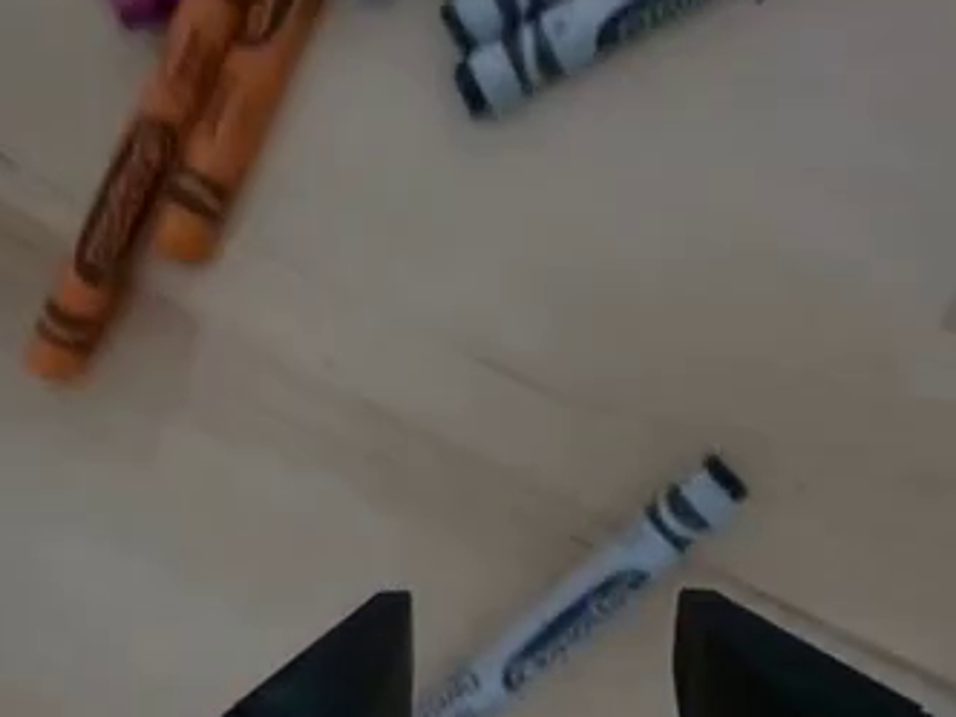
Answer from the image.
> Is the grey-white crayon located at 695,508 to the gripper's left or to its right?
right
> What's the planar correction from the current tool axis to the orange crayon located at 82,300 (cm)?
7.3 to the left / 2.6 up
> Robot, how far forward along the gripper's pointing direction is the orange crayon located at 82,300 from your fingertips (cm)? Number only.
5.9
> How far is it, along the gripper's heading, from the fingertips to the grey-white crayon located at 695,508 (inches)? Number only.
1.4
